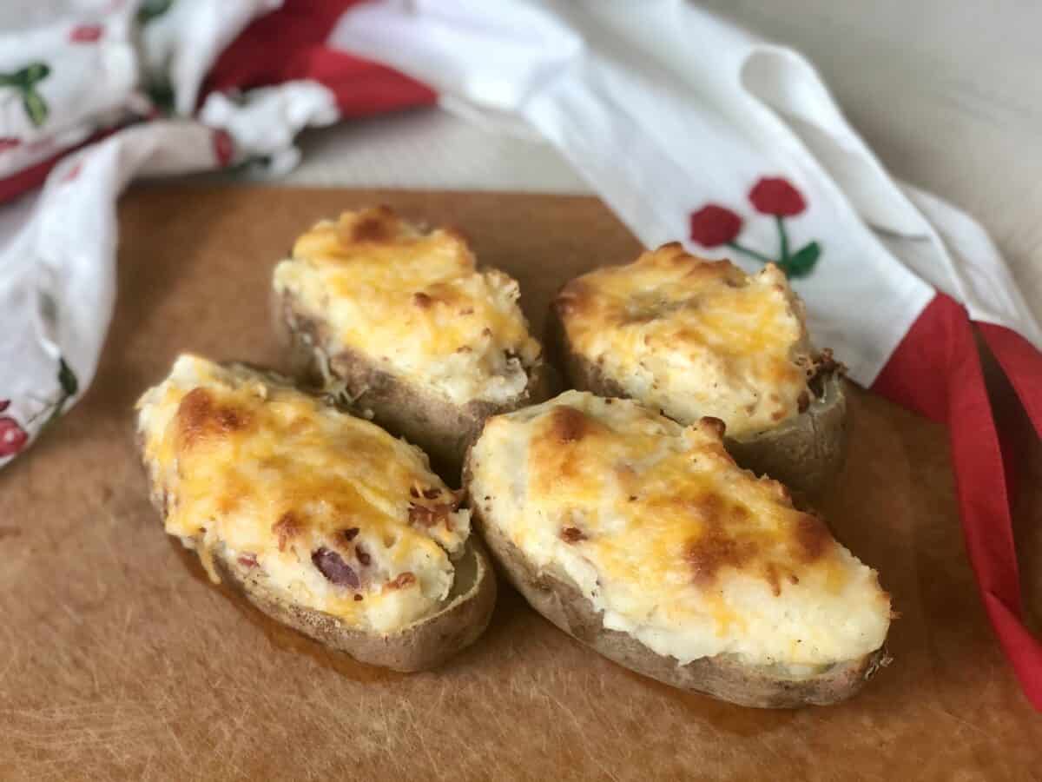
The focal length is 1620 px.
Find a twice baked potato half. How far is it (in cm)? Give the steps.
Position in the image: (673, 553)
Opposite edges: (476, 444), (876, 666)
Size in pixels = √((876 − 476)² + (666 − 444)²) = 457 px
True size ≈ 11.0 cm
Distance from the camera = focal length × true size / size in pixels = 1620 × 11.0 / 457 = 39.0 cm
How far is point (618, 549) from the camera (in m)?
0.386
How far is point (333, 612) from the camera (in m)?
0.392
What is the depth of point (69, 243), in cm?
50.4
